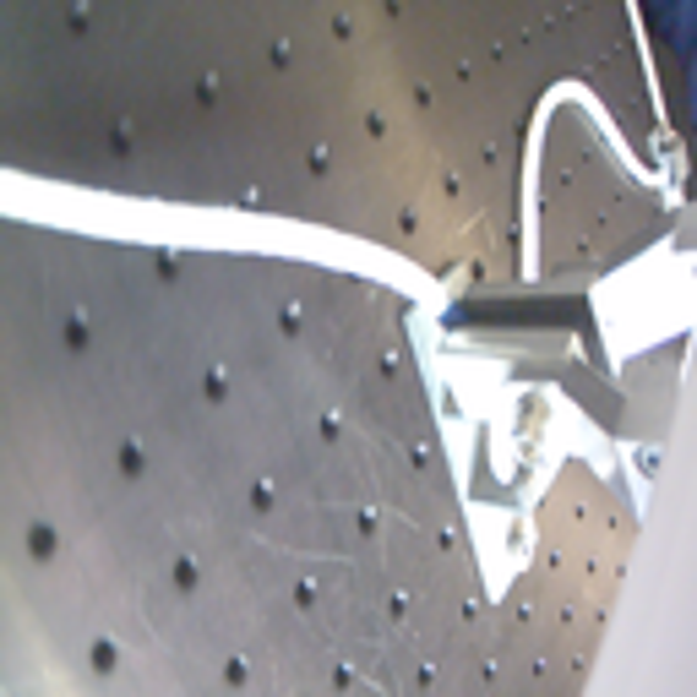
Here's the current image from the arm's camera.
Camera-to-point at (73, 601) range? Approx. 11.3 cm
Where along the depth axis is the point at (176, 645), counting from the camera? Approx. 12.7 cm
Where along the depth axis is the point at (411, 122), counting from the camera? Approx. 18.1 cm
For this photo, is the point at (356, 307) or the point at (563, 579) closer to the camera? The point at (356, 307)
